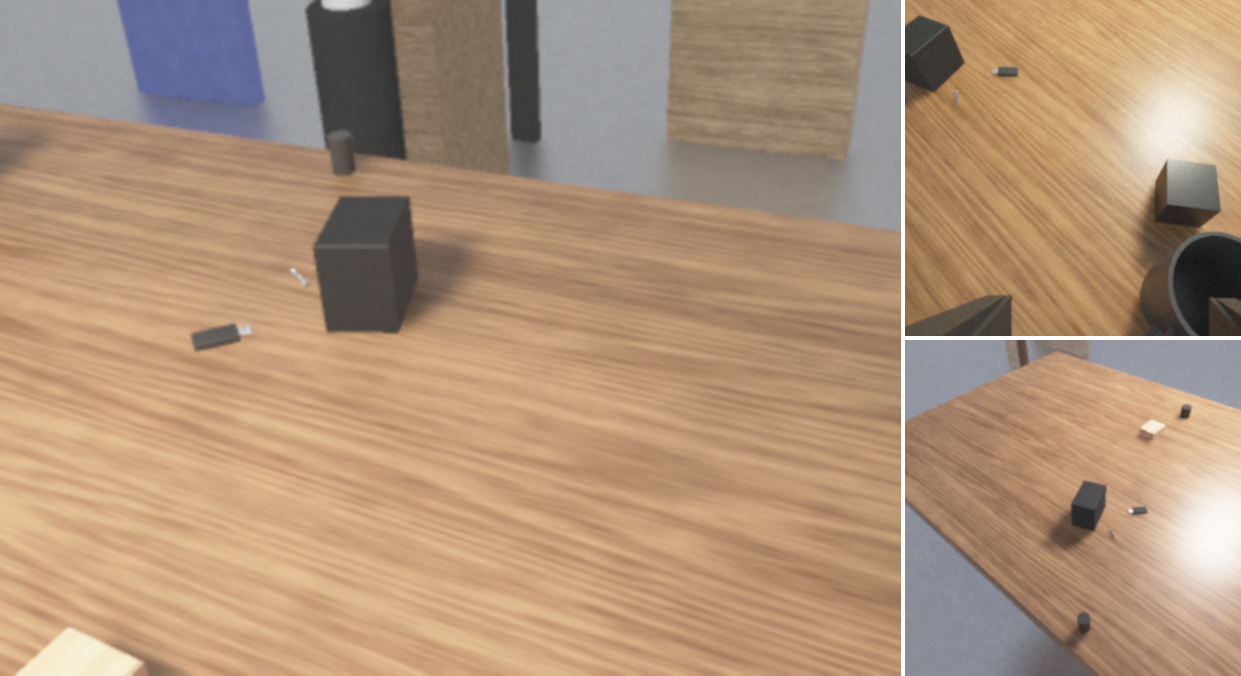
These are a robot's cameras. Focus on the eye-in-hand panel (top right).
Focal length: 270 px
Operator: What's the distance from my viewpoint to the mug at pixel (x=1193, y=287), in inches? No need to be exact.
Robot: Around 9 in
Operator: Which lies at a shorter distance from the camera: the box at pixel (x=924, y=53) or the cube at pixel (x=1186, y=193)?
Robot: The cube
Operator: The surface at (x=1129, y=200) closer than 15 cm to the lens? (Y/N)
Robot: N
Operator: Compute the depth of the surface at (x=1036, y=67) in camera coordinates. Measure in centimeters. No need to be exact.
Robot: Around 38 cm
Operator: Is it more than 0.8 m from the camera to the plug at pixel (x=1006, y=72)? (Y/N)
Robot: N
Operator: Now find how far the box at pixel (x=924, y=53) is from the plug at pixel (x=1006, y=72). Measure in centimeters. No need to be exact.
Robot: Around 9 cm
